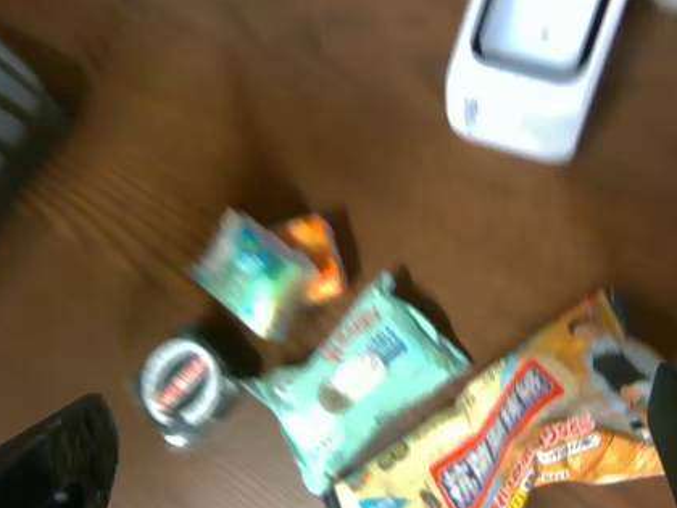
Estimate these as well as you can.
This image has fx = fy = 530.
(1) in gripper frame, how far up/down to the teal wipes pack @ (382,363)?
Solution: The up/down offset of the teal wipes pack @ (382,363) from the tool axis, in the tool frame, is 13.0 centimeters down.
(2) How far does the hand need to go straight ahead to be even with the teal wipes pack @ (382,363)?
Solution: In the gripper's forward direction, the gap from the tips to the teal wipes pack @ (382,363) measures 18.2 centimeters.
